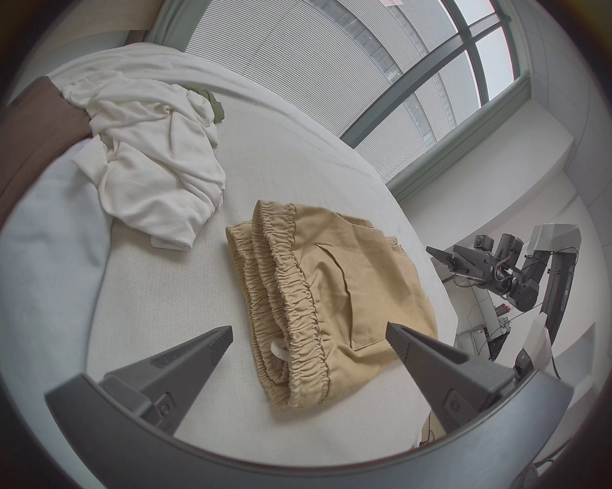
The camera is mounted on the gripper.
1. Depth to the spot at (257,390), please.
As far as I can tell, the spot at (257,390) is 9.3 centimeters from the camera.
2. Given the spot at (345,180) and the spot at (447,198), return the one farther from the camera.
In this photo, of the spot at (345,180) and the spot at (447,198), the more distant one is the spot at (447,198).
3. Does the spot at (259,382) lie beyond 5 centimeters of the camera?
Yes.
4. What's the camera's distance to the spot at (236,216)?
The spot at (236,216) lies at roughly 16.7 centimeters from the camera.
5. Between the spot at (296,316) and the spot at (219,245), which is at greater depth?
Measured from the camera, the farther of the spot at (296,316) and the spot at (219,245) is the spot at (219,245).
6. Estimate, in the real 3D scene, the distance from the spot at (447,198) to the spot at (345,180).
The actual distance between the spot at (447,198) and the spot at (345,180) is close to 180.2 centimeters.
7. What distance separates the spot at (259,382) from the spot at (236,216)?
The direct distance between the spot at (259,382) and the spot at (236,216) works out to 15.6 centimeters.
